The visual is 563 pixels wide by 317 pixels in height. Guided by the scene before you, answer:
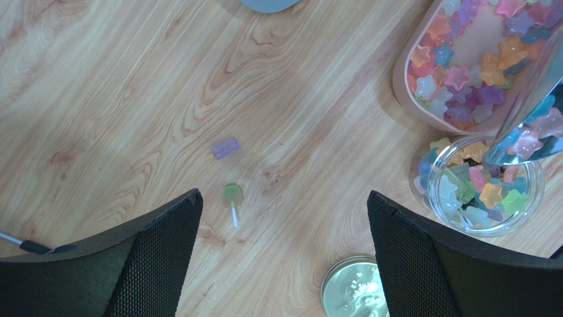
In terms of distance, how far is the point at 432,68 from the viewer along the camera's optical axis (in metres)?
0.25

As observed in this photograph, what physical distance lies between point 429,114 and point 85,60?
0.33 metres

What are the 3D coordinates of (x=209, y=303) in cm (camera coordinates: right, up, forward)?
(-8.5, -15.8, 31.7)

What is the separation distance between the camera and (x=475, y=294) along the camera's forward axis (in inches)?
2.54

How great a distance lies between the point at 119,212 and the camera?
0.31 metres

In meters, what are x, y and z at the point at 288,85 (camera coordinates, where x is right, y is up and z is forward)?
(0.003, 0.075, 0.282)

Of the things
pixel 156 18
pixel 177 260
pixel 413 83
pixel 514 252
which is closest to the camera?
pixel 514 252

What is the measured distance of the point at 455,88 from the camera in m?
0.26

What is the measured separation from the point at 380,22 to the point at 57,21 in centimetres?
32.0

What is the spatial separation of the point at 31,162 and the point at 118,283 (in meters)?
0.33

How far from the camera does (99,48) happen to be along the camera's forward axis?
0.29m

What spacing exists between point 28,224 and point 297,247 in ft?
0.99

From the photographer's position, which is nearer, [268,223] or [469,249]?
[469,249]

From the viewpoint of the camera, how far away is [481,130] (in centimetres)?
25.3

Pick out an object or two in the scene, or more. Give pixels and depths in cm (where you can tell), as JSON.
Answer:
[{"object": "tan tray", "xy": [403, 79], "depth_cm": 23.8}, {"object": "small clear jar", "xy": [532, 209]}, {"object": "small green lollipop", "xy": [232, 195], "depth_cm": 29.4}, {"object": "loose purple candy", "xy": [225, 148], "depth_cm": 28.9}]

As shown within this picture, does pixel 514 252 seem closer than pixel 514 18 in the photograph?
Yes

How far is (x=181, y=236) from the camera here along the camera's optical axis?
12.0 centimetres

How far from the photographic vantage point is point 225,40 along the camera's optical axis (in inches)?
10.97
